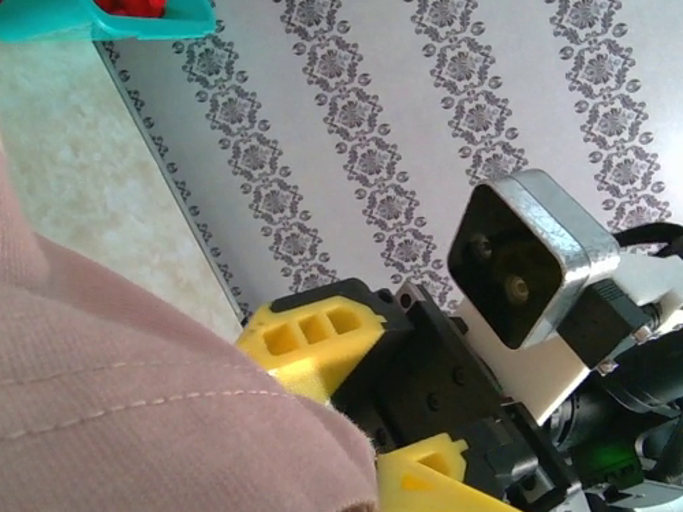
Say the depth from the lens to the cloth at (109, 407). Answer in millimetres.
57 mm
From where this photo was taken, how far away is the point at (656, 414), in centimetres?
24.3 cm
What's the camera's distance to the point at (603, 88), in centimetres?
58.4 cm
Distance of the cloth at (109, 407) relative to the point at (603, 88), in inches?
25.3 in
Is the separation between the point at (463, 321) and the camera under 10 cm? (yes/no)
no
